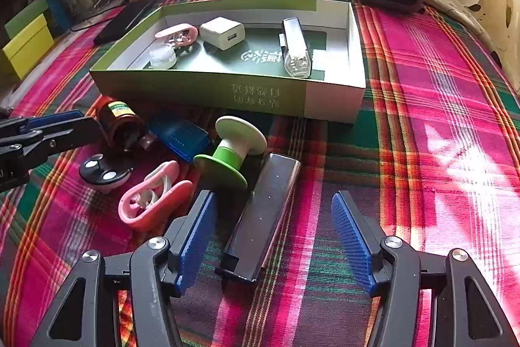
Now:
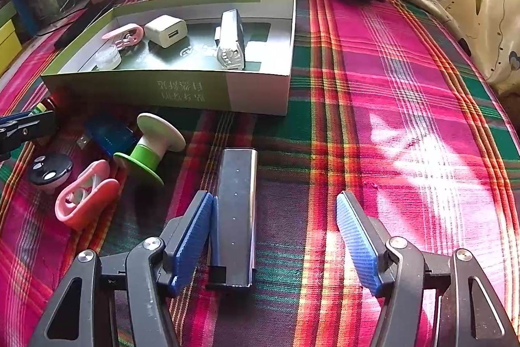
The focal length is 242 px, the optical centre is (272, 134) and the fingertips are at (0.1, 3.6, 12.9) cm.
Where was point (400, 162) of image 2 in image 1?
[451, 169]
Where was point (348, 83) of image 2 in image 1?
[404, 95]
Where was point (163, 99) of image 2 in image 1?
[234, 103]
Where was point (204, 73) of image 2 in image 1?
[275, 79]
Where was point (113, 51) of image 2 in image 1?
[169, 50]
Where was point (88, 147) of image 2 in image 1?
[152, 147]
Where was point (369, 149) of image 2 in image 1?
[427, 157]
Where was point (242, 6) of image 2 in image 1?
[298, 13]
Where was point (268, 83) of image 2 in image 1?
[343, 93]
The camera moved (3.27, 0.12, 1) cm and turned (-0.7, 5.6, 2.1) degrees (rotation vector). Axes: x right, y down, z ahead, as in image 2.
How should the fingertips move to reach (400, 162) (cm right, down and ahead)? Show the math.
Same point in image 1: (451, 169)
Lens distortion: too large to triangulate
Depth ≈ 13.7 cm
Right of the camera ≈ 8.1 cm
Down from the camera ≈ 1.8 cm
From the fingertips = (right, down, depth) - fingertips = (8.1, 1.8, 13.7) - (0.1, 3.6, 12.9) = (8.0, -1.8, 0.8) cm
Would the fingertips close on that exact spot? no
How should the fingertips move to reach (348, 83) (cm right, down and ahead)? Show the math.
Same point in image 1: (404, 95)
Lens distortion: too large to triangulate
Depth ≈ 18.1 cm
Right of the camera ≈ 6.0 cm
Down from the camera ≈ -4.0 cm
From the fingertips = (right, down, depth) - fingertips = (6.0, -4.0, 18.1) - (0.1, 3.6, 12.9) = (5.9, -7.6, 5.2) cm
Would the fingertips close on that exact spot? no
